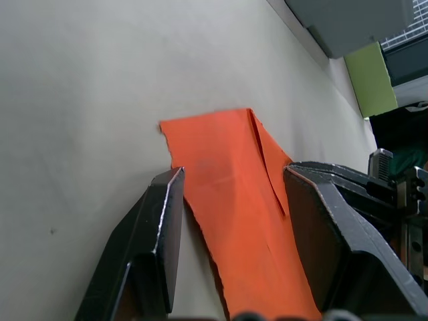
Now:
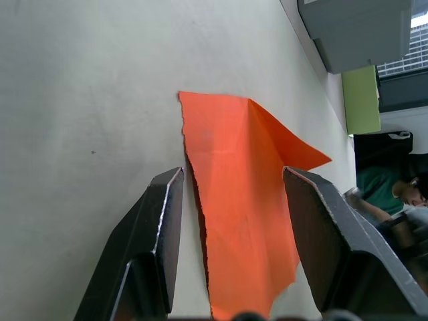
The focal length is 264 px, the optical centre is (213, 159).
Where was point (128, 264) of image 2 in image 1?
on the gripper
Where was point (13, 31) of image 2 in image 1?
out of view
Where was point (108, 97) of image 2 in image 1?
[67, 152]
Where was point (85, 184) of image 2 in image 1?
[50, 272]
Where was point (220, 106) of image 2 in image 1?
[213, 126]
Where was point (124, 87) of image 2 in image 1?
[86, 135]
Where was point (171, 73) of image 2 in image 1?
[146, 103]
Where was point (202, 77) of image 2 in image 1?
[186, 99]
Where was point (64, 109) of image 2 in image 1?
[5, 183]
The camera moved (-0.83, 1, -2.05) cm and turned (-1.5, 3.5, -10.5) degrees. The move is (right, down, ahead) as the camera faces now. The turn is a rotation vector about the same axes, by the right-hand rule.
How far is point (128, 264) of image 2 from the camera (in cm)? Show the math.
In image 1: it moves with the camera, so can't triangulate
Estimated depth ≈ 5.6 cm
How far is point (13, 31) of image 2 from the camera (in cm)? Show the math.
In image 1: out of view, so can't triangulate
Estimated depth ≈ 7.0 cm
